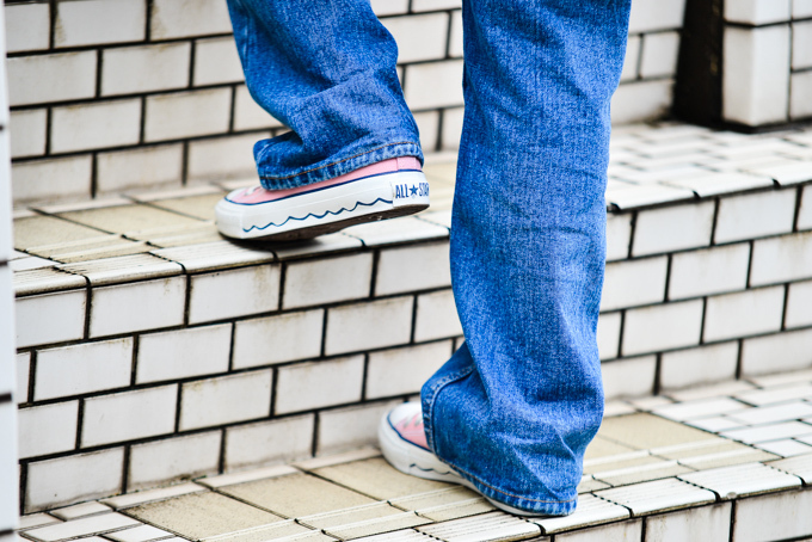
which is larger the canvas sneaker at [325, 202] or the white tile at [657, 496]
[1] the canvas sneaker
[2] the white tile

1

